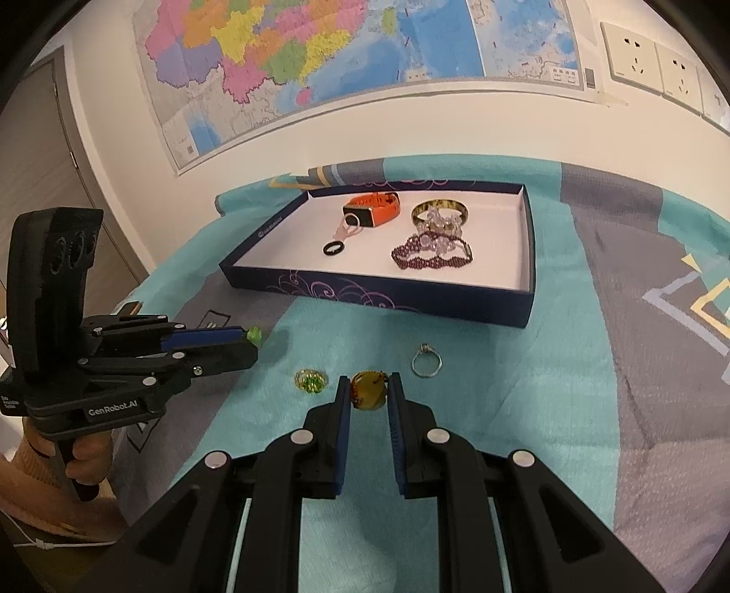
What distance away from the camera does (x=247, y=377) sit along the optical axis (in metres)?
0.193

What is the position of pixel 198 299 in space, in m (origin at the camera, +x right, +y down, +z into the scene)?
(-0.206, -0.019, 0.297)

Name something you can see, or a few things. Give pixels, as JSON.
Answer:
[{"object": "amber-stone ring", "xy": [370, 393]}]

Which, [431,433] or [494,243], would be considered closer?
[431,433]

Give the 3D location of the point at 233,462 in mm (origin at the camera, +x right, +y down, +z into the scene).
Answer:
(-40, 44, 69)

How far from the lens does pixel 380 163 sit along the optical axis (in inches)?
14.71

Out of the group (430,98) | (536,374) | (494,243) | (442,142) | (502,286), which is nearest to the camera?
(536,374)

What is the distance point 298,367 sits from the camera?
18.9 cm

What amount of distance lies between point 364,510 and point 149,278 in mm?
544

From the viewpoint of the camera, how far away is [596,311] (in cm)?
15.4

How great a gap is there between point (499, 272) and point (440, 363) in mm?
99

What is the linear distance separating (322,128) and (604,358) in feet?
1.552

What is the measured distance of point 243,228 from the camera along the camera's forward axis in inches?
16.69

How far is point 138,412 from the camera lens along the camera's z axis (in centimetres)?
8.9

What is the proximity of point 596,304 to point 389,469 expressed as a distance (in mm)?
184

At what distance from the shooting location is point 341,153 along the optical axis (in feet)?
1.320

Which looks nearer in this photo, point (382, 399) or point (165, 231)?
point (382, 399)

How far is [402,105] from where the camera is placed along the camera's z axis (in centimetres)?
30.9
